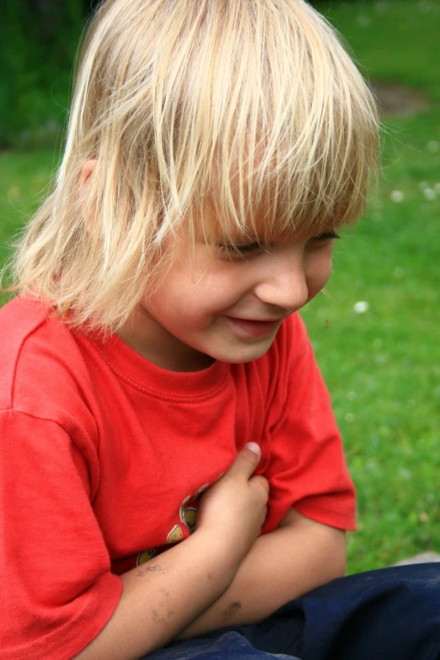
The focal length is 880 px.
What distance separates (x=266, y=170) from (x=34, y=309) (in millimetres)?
502

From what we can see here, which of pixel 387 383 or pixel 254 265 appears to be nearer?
pixel 254 265

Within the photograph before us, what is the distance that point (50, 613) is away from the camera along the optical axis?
136 centimetres

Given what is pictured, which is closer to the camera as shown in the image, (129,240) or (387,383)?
(129,240)

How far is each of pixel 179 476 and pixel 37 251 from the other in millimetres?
510

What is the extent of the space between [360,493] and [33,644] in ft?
6.19

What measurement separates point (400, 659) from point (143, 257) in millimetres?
891

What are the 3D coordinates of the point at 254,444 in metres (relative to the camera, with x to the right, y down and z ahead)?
(0.07, 0.24, 1.86)

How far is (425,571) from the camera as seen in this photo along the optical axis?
1.79 m

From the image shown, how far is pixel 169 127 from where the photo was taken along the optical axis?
1442 mm

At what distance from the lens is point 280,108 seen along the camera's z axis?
4.62 feet

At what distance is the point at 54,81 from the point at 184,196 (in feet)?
26.1

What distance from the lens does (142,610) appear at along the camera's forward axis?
1.48 metres

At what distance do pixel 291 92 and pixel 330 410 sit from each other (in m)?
0.84

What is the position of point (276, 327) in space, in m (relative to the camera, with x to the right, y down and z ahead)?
(0.10, 0.00, 1.58)

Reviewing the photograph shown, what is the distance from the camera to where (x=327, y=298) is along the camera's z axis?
4.93m

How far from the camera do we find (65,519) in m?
1.39

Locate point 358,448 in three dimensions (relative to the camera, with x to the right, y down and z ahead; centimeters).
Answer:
(53, 45, 334)

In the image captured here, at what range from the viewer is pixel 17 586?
1325 mm

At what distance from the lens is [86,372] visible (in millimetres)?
1530
